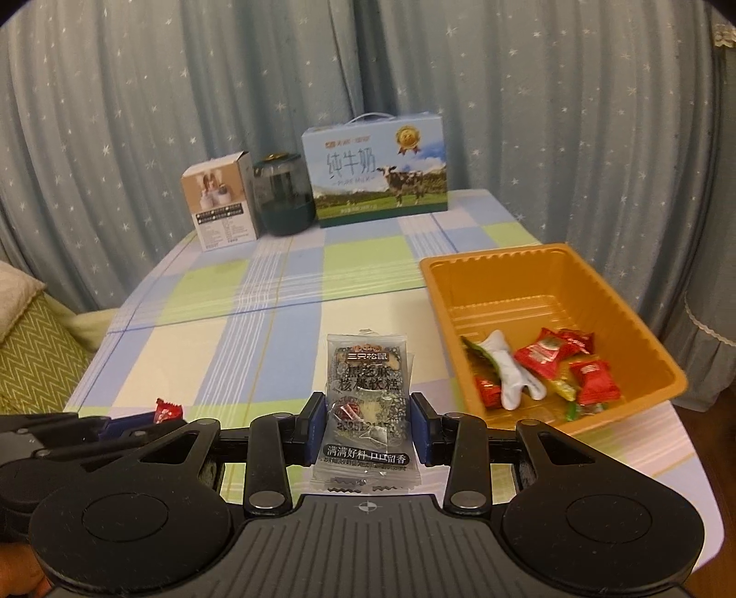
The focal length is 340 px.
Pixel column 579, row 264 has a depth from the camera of 36.8 centimeters.
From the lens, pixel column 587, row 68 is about 63.1 centimeters away.
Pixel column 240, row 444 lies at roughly 8.5 centimeters from the camera.
